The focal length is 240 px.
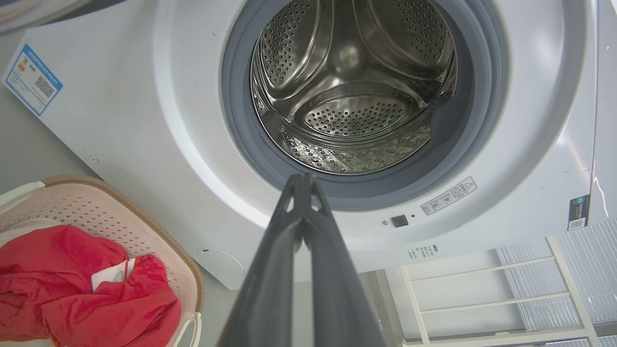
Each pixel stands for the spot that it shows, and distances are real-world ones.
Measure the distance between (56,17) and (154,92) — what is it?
0.429ft

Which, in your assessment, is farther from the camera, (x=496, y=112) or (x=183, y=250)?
(x=183, y=250)

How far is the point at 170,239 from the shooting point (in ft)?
1.28

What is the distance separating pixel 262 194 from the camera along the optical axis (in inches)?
16.30

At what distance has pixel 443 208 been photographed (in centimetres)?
36.8

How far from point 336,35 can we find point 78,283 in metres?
0.68

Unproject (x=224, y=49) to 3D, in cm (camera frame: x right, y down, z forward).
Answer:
(-10.0, -14.4, 28.9)

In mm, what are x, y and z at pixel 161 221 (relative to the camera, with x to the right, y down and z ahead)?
(-292, 111, 478)

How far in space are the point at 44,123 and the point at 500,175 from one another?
714 mm

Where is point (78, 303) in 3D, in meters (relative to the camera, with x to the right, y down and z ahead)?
(-0.308, 0.184, 0.305)

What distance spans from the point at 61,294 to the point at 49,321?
3.4 centimetres

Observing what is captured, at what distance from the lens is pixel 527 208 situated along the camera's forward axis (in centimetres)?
32.3

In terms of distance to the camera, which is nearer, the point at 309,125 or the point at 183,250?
the point at 183,250

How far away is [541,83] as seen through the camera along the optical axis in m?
0.25

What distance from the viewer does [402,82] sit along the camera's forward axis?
0.63 meters

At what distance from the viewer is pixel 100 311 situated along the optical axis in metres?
0.31

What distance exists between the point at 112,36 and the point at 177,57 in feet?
0.25

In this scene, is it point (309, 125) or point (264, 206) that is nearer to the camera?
point (264, 206)

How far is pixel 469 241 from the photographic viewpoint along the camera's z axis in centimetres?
37.4

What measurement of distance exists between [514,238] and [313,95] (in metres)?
0.55

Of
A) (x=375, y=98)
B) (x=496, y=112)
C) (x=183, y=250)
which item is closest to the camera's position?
(x=496, y=112)

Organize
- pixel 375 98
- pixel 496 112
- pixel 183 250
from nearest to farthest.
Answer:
1. pixel 496 112
2. pixel 183 250
3. pixel 375 98

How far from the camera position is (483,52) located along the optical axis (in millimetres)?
243
